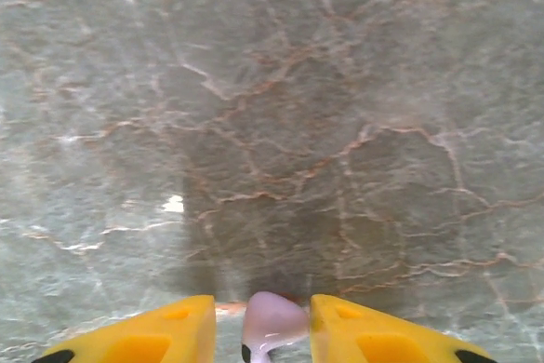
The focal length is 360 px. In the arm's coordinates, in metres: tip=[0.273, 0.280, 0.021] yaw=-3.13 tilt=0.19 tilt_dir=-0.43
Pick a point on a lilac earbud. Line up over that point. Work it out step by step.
Lilac earbud: pixel (274, 323)
Going straight down, the gripper lands at: (262, 310)
Error right in the picture ~ 0.004 m
Error up in the picture ~ -0.002 m
Picture right, in the arm's axes = (cos(yaw), sin(yaw)) = (cos(-3.13), sin(-3.13)) = (-1.000, -0.012)
Picture up, in the arm's axes = (-sin(yaw), cos(yaw)) = (0.012, -1.000)
Move = error right * picture right + error up * picture up = 0.004 * (-1.000, -0.012) + (-0.002) * (0.012, -1.000) = (-0.004, 0.002) m
New position = tip + move = (0.273, 0.280) + (-0.004, 0.002) = (0.269, 0.282) m
Length of the move = sqrt((-0.004)**2 + 0.002**2) = 0.004 m
Already lined up (within 0.02 m)? 0.004 < 0.02, so yes
